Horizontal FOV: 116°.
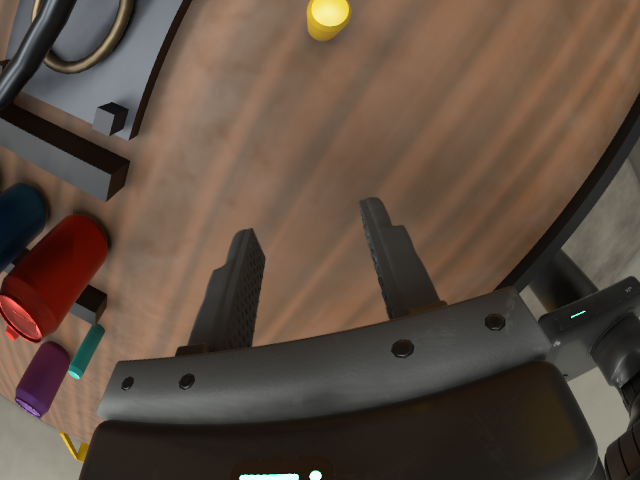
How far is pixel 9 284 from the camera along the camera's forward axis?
14.5cm

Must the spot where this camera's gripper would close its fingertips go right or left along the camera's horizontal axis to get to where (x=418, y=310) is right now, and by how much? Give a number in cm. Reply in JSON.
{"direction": "right", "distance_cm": 3.2}

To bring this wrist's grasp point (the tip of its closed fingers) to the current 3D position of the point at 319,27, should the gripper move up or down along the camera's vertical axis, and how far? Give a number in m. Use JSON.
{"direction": "up", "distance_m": 0.089}

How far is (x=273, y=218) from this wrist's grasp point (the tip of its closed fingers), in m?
0.103

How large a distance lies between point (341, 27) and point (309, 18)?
1.5 cm

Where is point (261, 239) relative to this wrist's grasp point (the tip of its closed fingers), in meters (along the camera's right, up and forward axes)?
(-0.044, -0.004, 0.107)

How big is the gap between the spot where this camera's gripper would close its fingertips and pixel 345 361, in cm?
9.8

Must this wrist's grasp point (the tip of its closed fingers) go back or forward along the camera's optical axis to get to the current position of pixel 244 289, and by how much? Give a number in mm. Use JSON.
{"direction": "back", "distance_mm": 32}

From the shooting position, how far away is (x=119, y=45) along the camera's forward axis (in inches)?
6.12

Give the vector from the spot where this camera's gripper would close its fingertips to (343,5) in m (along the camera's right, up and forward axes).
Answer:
(0.015, 0.095, -0.046)

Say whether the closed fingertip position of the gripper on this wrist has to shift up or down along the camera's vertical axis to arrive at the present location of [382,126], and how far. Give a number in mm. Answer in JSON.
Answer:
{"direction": "up", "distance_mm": 77}

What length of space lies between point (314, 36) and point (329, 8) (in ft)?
0.204

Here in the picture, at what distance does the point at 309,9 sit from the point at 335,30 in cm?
1.5

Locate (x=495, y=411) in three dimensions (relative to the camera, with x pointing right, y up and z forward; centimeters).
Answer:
(3.0, -2.9, 4.2)

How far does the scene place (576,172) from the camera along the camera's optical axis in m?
0.231

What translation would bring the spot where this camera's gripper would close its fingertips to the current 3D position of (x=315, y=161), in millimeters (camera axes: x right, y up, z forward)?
(2, 53, 72)

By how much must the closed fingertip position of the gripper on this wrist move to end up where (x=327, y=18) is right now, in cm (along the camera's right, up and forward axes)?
(0.8, 9.0, -4.3)

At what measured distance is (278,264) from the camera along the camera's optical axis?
0.276m

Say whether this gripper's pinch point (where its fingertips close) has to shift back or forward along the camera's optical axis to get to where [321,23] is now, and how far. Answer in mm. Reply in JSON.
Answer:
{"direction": "back", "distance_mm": 42}

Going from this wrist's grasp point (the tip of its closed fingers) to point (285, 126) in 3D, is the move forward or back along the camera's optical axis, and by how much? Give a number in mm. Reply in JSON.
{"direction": "forward", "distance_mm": 57}
